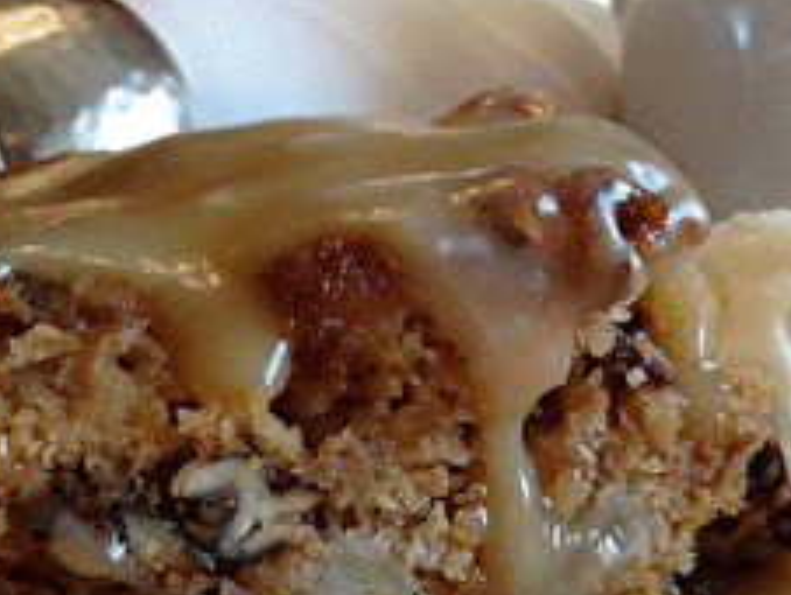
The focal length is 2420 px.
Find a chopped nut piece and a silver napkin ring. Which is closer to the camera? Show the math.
Chopped nut piece: pixel (239, 509), depth ~ 20.1 cm
Silver napkin ring: pixel (40, 68), depth ~ 28.1 cm
Depths: 20.1 < 28.1
Closer to the camera: chopped nut piece
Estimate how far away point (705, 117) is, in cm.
31.1
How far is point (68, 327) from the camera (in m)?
0.198
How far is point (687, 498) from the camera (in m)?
0.230
